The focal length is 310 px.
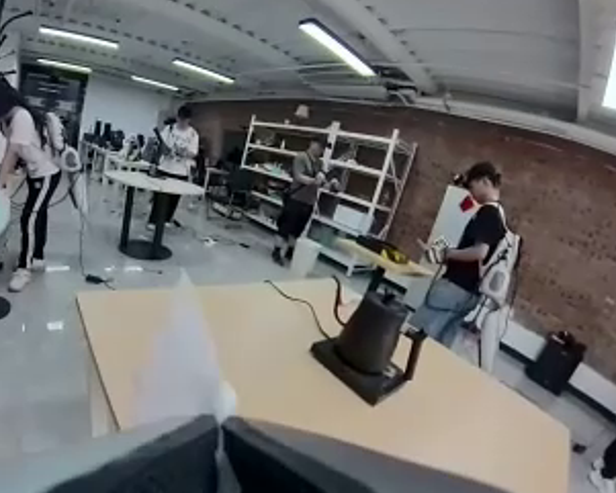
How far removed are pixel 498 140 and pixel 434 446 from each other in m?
4.131

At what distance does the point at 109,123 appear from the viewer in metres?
4.389

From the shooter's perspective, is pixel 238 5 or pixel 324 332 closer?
pixel 324 332

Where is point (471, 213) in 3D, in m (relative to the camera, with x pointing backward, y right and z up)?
(-3.341, 1.783, 0.357)

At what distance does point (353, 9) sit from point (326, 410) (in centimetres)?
329.2

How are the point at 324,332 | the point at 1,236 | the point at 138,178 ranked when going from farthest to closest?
the point at 138,178 > the point at 324,332 > the point at 1,236

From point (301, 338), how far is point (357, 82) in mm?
4462

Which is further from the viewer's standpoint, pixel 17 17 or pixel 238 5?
pixel 238 5

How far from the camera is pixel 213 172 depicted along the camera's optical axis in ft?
18.383

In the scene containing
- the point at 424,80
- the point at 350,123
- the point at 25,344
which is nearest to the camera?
the point at 25,344

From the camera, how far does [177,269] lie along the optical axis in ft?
8.772

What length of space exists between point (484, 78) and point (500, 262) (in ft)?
8.954

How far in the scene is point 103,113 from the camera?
4333 mm

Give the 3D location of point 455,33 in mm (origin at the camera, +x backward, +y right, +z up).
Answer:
(-2663, 1501, 1998)

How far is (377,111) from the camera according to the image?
471.4 cm

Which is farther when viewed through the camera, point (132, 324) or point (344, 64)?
point (344, 64)

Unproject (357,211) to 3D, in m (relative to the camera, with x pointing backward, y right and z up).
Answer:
(-4.349, 0.680, 0.476)

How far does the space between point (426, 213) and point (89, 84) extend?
18.950 feet

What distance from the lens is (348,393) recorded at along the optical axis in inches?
23.84

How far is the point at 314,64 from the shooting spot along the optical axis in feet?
14.240

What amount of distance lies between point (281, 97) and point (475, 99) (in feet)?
10.485

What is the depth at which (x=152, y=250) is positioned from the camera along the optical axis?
2720 mm

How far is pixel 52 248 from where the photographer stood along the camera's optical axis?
6.898 feet
